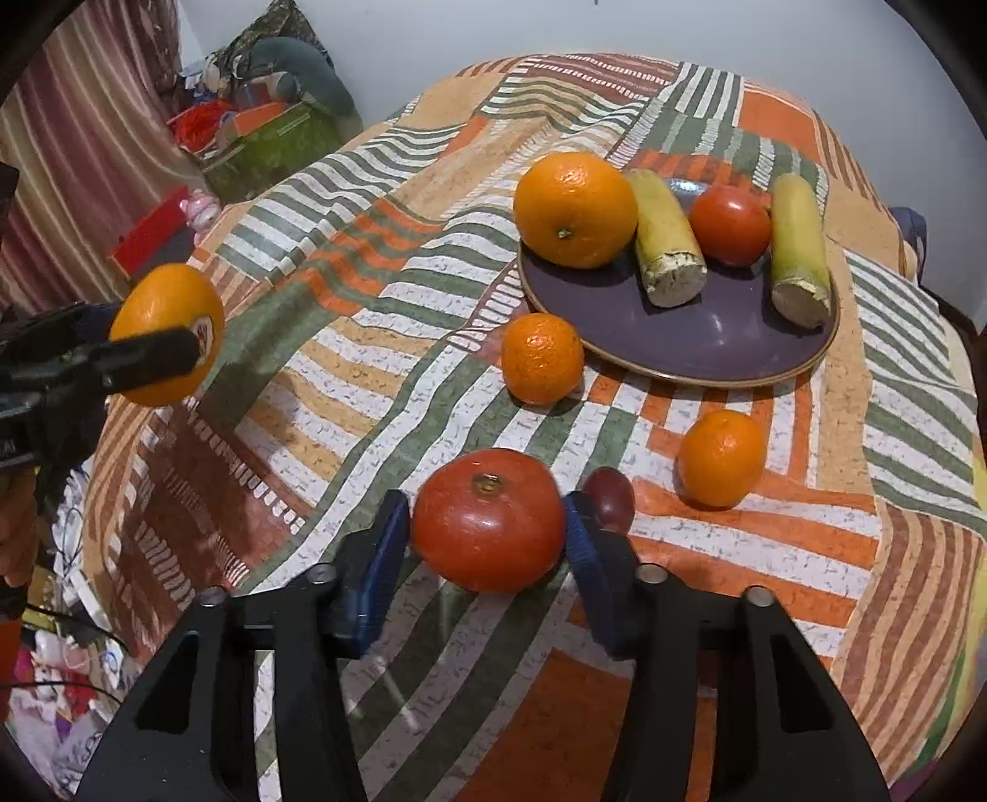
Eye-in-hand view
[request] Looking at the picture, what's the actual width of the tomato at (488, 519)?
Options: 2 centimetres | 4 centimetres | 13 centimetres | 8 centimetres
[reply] 4 centimetres
